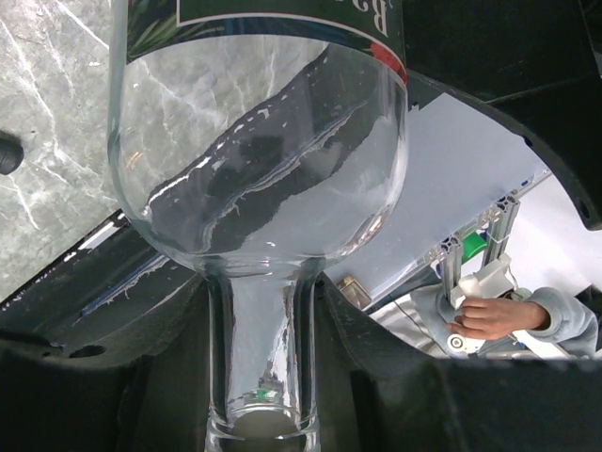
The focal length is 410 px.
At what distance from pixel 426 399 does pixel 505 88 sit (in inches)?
5.53

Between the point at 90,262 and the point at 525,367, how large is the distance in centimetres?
33.4

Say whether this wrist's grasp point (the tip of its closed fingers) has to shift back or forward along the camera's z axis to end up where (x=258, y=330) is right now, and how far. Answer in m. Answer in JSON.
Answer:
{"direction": "back", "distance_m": 0.040}

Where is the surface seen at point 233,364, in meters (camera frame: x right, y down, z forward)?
(-0.018, 0.037, 0.108)

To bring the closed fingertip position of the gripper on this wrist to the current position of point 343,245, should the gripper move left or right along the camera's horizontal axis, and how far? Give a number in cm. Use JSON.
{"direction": "right", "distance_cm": 2.3}

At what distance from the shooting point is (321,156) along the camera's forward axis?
9.5cm

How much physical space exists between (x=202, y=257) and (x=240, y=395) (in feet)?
0.13

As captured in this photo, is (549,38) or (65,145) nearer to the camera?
(549,38)

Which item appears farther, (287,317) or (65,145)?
(65,145)

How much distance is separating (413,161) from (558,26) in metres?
0.32

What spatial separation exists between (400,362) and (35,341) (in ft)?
1.25

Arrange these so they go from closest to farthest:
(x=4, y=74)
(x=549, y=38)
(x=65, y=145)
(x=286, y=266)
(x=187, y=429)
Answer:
(x=187, y=429), (x=286, y=266), (x=549, y=38), (x=4, y=74), (x=65, y=145)

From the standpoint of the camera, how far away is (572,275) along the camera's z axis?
7.039ft

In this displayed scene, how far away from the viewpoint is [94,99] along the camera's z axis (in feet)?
0.73

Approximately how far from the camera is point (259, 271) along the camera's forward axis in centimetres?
10.5

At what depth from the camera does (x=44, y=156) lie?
23.1cm

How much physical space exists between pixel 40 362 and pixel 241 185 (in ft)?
0.20

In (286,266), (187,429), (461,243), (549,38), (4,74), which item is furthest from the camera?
(461,243)

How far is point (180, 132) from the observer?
0.301ft

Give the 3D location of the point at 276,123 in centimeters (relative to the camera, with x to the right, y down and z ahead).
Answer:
(-0.6, -2.3, 9.1)

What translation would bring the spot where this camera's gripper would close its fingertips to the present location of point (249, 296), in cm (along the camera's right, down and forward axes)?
(-0.2, 0.0, -4.1)

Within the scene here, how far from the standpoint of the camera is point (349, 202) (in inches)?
3.98

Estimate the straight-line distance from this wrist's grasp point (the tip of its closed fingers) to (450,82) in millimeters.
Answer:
98

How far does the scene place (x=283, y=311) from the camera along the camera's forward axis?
11.0 centimetres

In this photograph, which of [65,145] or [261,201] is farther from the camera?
[65,145]

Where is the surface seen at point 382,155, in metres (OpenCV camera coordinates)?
(0.020, -0.018, 0.103)

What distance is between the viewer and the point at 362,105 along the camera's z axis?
0.10 metres
